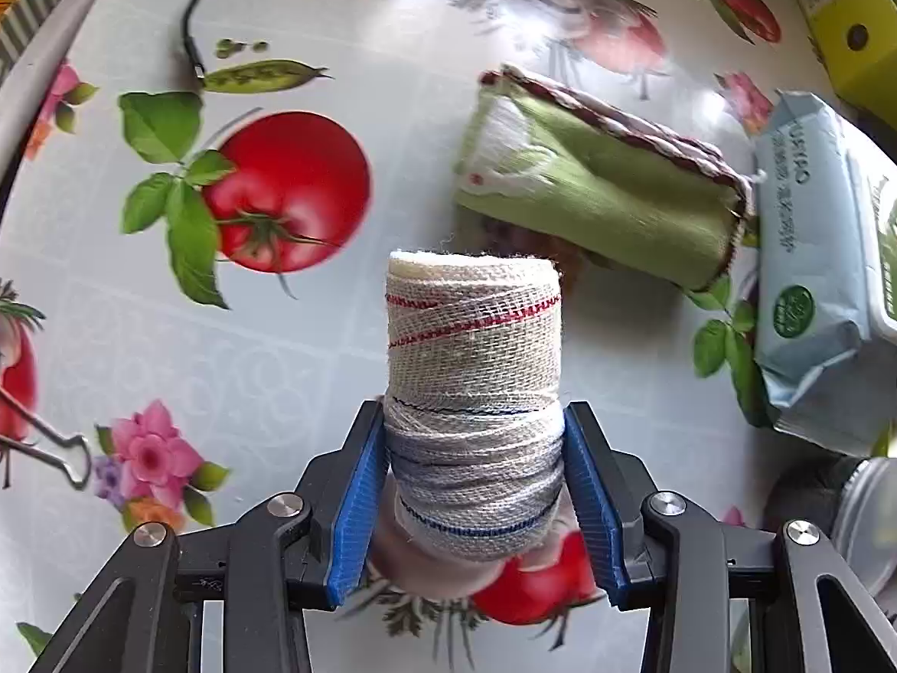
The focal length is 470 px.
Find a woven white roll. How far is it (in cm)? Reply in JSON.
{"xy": [471, 401], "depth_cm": 9.8}
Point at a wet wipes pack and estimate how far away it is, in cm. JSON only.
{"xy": [841, 276], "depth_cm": 15.3}
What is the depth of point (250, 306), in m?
0.156
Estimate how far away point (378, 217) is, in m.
0.172
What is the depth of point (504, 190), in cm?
15.5
